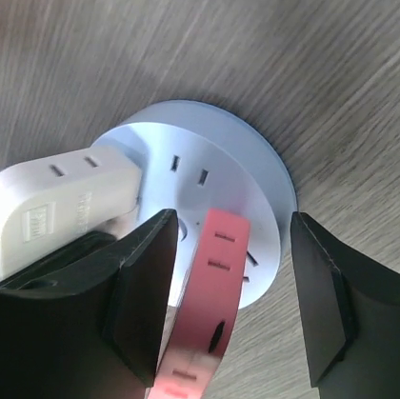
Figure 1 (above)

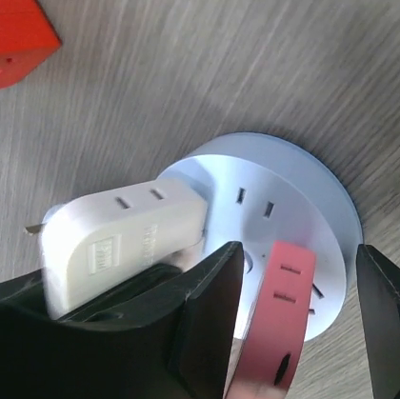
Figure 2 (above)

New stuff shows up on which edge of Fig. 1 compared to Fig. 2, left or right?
right
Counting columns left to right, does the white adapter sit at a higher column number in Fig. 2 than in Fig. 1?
yes
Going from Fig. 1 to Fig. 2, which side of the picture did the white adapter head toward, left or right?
right
